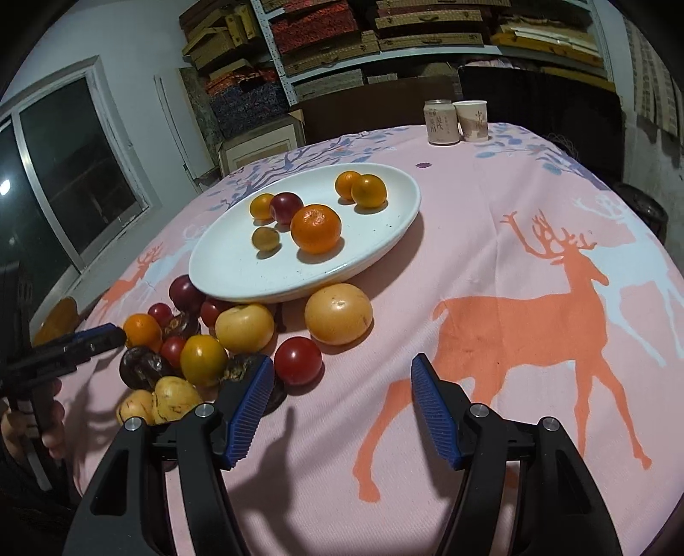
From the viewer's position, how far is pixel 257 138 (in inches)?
51.73

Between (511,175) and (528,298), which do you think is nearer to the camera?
(528,298)

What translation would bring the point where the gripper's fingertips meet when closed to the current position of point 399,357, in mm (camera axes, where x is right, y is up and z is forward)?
(30, 0, 12)

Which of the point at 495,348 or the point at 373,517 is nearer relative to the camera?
the point at 373,517

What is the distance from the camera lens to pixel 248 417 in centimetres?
8.2

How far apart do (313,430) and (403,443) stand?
0.049 m

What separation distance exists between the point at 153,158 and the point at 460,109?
5.051 ft

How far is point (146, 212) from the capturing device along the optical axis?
1.122 meters

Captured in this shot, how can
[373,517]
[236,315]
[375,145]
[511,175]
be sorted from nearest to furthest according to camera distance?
[373,517], [236,315], [511,175], [375,145]

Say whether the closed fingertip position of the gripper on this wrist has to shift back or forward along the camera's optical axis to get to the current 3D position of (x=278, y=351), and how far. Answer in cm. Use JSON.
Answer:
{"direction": "forward", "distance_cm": 2.0}

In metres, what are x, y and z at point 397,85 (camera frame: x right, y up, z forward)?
(0.270, 1.029, 1.000)

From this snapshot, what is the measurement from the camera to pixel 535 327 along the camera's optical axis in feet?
0.439

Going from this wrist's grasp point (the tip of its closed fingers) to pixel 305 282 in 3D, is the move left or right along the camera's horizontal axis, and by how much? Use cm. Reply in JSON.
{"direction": "left", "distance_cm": 2.6}

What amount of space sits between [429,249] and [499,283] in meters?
0.070

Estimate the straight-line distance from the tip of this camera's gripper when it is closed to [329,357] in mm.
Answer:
37

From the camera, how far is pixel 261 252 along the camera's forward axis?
0.889 feet

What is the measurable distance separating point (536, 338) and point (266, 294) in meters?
0.177

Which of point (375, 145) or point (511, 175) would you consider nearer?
point (511, 175)

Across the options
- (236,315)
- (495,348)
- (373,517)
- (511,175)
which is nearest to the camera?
(373,517)

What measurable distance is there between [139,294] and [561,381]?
489 millimetres

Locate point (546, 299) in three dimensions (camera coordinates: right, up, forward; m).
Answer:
(0.142, -0.006, 0.144)

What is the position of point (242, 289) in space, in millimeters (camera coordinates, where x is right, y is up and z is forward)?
(-93, 2, 231)

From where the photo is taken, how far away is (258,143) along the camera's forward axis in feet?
4.364

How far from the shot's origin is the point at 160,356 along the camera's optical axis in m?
0.163

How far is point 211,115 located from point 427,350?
1.985m

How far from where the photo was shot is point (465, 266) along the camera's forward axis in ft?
0.584

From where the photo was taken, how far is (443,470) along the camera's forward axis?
97mm
